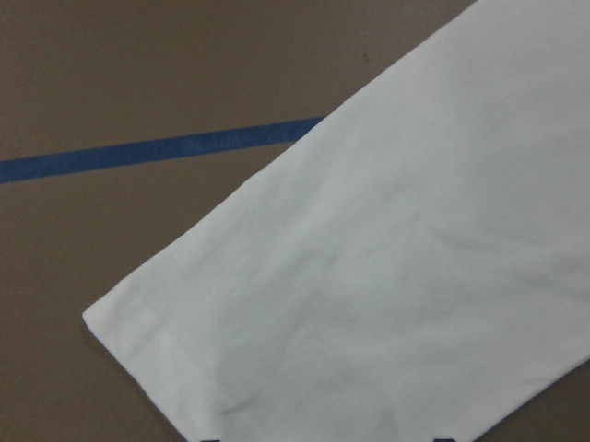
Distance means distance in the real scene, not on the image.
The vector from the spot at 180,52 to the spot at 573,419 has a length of 9.0 in.
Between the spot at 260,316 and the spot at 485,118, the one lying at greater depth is the spot at 485,118.
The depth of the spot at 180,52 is 7.7 in.
